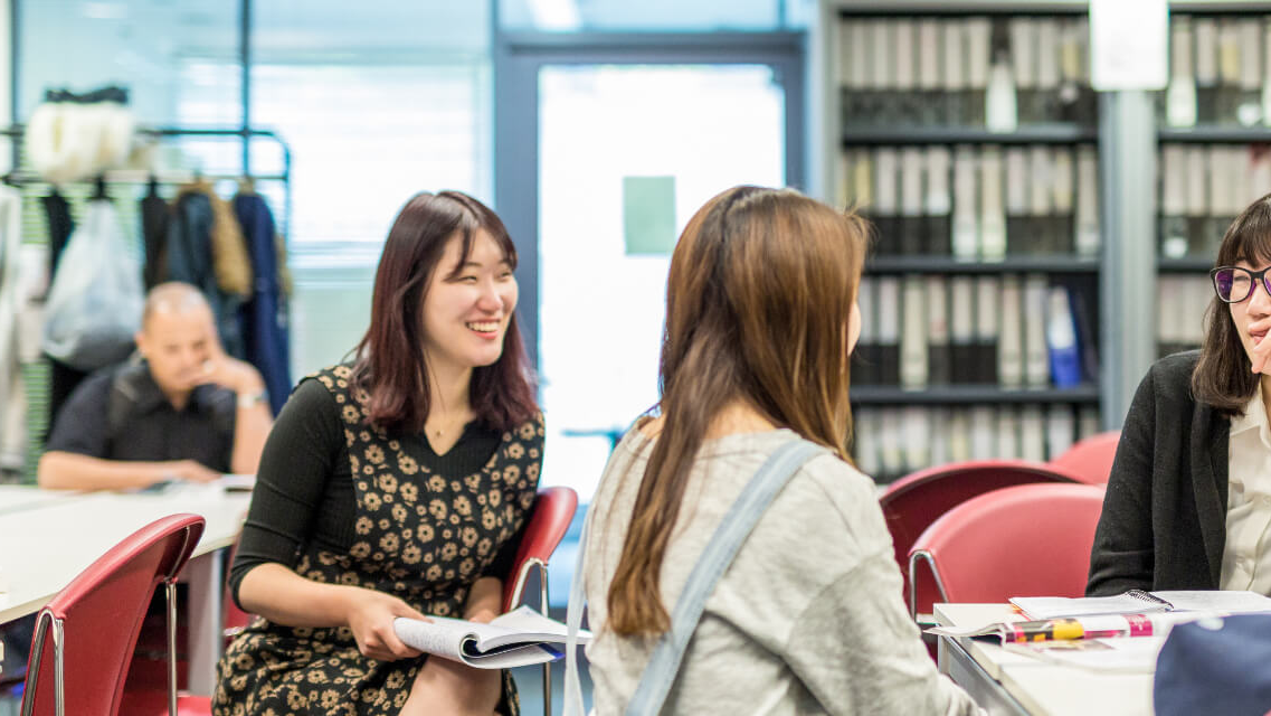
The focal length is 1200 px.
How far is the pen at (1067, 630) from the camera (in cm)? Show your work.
Edges: (1000, 632), (1154, 624)
Real size across the view ≈ 16.6 cm
Size in pixels = √((1154 − 1000)² + (632 − 624)²) = 154 px
Depth = focal length × real size / size in pixels = 1200 × 16.6 / 154 = 129.4 cm
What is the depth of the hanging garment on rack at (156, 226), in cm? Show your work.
Edges: (153, 176), (158, 284)
Real size across the view ≈ 38.7 cm
Size in pixels = √((158 − 153)² + (284 − 176)²) = 108 px
Depth = focal length × real size / size in pixels = 1200 × 38.7 / 108 = 430.0 cm
